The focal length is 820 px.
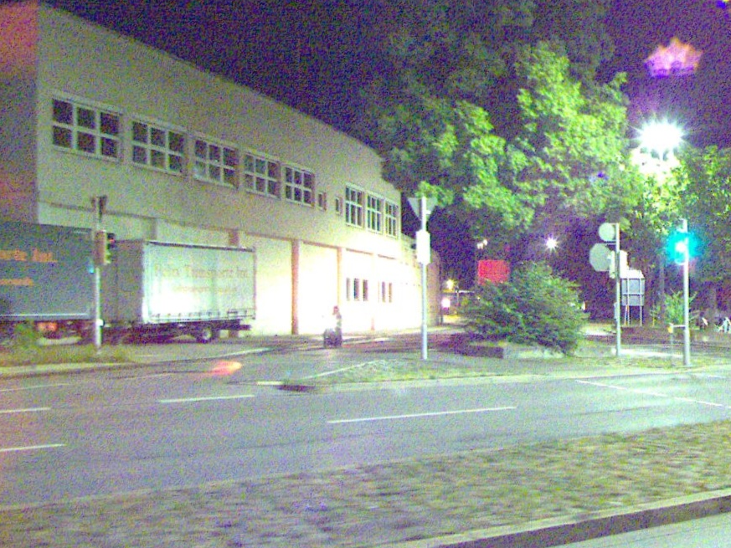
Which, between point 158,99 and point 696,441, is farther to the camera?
point 158,99

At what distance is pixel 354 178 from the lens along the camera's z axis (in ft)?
174

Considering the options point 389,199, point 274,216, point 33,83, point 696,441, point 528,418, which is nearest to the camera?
point 696,441

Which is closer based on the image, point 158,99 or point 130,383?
point 130,383

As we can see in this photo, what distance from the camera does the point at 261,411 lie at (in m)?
11.2

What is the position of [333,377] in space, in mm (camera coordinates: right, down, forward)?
(-511, 1722, 14453)

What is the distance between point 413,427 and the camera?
953 centimetres

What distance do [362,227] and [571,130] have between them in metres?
32.3

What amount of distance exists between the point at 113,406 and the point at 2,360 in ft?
31.0

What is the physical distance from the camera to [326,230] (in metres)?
49.2

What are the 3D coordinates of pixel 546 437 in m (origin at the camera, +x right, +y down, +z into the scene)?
(1.73, 1.51, 7.66)

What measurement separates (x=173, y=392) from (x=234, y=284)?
21.8 meters

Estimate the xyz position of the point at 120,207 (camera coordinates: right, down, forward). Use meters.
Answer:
(-9.46, -2.48, 34.61)

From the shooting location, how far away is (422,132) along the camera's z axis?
2520 cm

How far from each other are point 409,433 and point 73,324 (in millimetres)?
21807

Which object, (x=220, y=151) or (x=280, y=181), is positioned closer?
(x=220, y=151)

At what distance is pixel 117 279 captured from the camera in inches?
1229

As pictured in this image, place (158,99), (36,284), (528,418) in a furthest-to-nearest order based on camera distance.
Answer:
(158,99)
(36,284)
(528,418)

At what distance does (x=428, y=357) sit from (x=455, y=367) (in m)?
3.86

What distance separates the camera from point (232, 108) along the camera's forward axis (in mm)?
40764

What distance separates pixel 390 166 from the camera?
27127mm

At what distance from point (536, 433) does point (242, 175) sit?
3386 centimetres

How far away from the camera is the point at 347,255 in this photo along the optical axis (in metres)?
52.8
